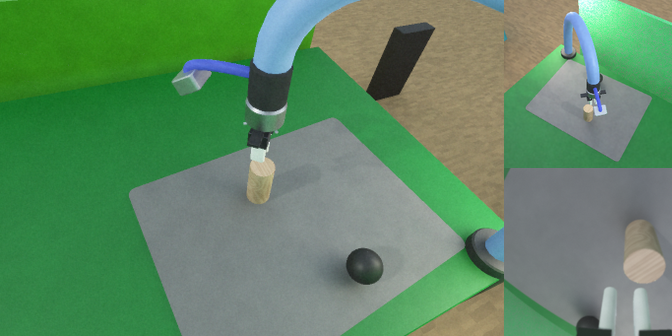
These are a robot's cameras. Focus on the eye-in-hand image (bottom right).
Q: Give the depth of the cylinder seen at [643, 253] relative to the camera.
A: 16.3 centimetres.
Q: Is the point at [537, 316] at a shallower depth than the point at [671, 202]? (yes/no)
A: No.
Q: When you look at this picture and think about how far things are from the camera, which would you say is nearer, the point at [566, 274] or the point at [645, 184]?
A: The point at [645, 184].
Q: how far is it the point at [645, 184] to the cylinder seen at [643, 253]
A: 10.3 centimetres.
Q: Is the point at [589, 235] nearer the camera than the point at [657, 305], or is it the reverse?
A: The point at [589, 235].
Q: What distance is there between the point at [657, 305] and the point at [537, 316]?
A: 46.5 centimetres.
